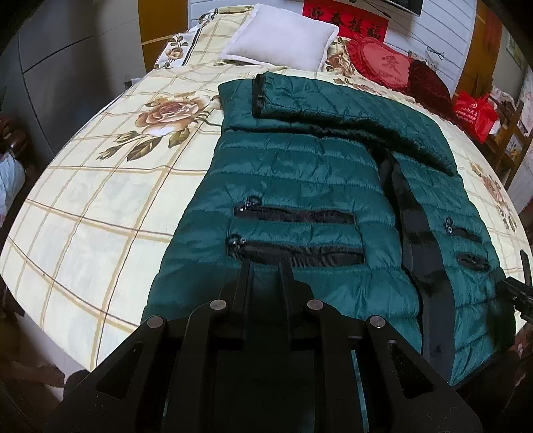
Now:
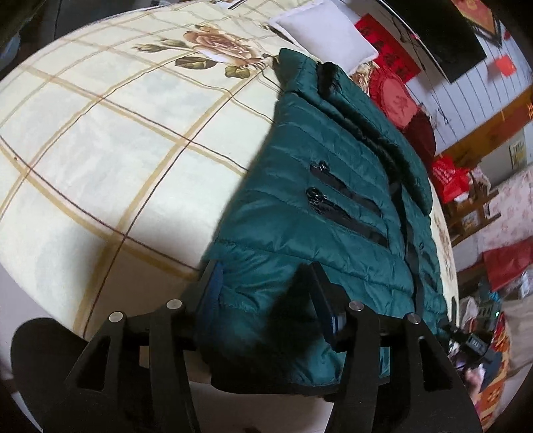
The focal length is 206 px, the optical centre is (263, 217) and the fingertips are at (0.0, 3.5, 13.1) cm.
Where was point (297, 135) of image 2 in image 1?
[220, 181]
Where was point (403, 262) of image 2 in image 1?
[394, 273]
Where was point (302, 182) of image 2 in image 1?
[220, 233]
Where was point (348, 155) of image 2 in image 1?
[295, 168]
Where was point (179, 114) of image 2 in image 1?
[128, 211]
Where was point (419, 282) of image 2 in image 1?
[438, 284]
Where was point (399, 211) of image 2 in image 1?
[391, 199]
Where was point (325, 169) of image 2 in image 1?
[254, 205]
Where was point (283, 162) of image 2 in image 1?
[200, 220]
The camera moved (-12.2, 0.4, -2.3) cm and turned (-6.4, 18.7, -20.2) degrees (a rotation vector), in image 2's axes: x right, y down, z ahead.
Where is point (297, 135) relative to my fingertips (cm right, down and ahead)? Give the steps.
Same point in image 1: (220, 181)
Lens distortion: small
Without the rotation = (220, 181) rotated by (6.4, -18.7, 20.2) degrees = (164, 123)
Parallax in x = 164 − 297 = -133 px
Pixels from centre = 164 − 263 = -99 px
Depth = (focal length × move right − pixels from centre × move ahead) / parallax = (206 × (-12.2) − (-99) × (-2.3)) / (-133) = (-2513.2 − 227.7) / (-133) = -2740.9 / (-133) = 20.6 cm
Right of the camera ≈ 3.6 cm
Down from the camera ≈ -8.9 cm
Offset = (right, down, depth) − fingertips = (3.6, -8.9, 20.6) − (0.0, 3.5, 13.1) = (3.6, -12.4, 7.5) cm
Between the fingers? no
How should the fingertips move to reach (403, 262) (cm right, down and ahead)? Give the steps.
Same point in image 1: (394, 273)
Lens distortion: too large to triangulate
Depth by eye ≈ 18.9 cm
Right of the camera ≈ 15.8 cm
Down from the camera ≈ 5.1 cm
Offset = (right, down, depth) − fingertips = (15.8, 5.1, 18.9) − (0.0, 3.5, 13.1) = (15.8, 1.6, 5.8) cm
Between the fingers? no
